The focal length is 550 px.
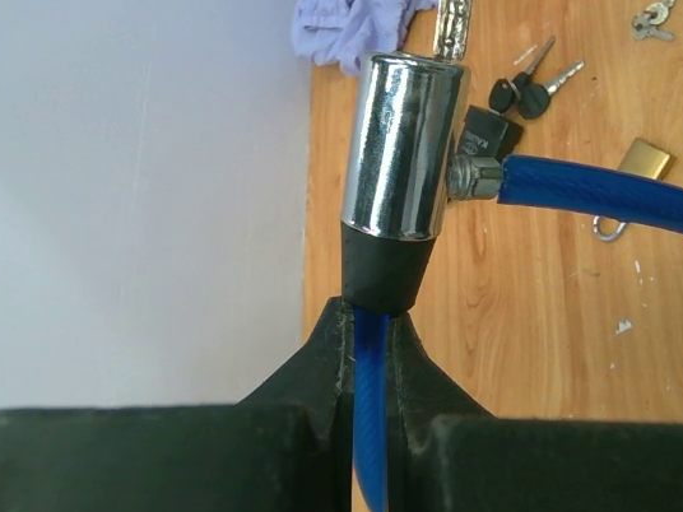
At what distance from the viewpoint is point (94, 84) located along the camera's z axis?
67.8 cm

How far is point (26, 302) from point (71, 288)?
46 millimetres

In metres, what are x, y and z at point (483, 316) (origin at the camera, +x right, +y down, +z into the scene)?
(0.126, 0.053, 0.478)

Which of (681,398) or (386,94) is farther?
(681,398)

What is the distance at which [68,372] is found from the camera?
0.62m

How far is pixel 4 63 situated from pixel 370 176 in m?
0.67

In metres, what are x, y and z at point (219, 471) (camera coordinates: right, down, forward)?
(-0.007, 0.013, 0.033)

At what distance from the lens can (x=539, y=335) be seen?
42.4 centimetres

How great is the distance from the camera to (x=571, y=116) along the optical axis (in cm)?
42.3

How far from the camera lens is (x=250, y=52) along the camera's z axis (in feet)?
2.62

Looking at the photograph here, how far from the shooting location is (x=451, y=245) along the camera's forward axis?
52.6cm

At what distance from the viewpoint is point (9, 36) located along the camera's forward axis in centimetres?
63.5

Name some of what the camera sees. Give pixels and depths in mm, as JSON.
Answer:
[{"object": "polished chrome barrel", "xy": [402, 149], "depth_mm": 113}]

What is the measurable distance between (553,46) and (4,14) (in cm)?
59.5

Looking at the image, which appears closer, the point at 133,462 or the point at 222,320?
the point at 133,462

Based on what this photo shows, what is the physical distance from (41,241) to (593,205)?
2.069 feet

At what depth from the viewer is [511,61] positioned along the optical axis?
489 mm

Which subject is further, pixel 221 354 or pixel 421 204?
pixel 221 354
